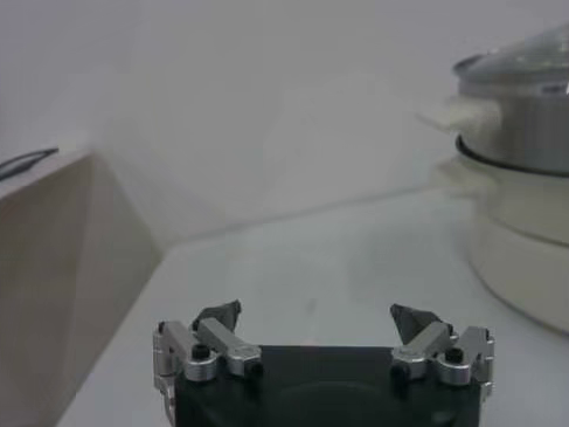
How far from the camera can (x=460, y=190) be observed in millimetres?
326

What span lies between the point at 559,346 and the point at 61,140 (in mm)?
741

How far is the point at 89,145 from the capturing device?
2.182 ft

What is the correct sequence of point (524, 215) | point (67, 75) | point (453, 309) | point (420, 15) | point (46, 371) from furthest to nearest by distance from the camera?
point (46, 371), point (67, 75), point (420, 15), point (453, 309), point (524, 215)

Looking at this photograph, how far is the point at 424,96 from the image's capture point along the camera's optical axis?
60.5 centimetres

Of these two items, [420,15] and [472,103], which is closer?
[472,103]

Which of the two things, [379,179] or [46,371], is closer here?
[379,179]

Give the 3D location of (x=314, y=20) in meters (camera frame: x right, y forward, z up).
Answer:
(0.046, 0.573, 0.288)

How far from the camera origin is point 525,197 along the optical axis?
0.951ft

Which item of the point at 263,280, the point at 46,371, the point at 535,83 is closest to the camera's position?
the point at 535,83

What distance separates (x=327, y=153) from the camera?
25.57 inches

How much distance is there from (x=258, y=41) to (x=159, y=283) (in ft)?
1.295

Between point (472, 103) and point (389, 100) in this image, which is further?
point (389, 100)

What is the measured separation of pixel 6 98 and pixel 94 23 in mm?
198

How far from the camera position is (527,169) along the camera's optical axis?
27.7 cm

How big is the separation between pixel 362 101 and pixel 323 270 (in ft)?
0.944

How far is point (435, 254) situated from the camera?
0.473 meters

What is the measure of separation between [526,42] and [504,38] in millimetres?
195

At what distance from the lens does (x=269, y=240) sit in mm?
623

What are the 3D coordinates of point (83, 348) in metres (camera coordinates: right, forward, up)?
(-0.428, 0.832, -0.286)

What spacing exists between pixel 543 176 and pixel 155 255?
2.132 ft

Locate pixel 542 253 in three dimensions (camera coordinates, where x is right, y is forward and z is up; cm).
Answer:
(20.6, 29.5, -3.2)

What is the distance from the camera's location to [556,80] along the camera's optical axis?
235 millimetres
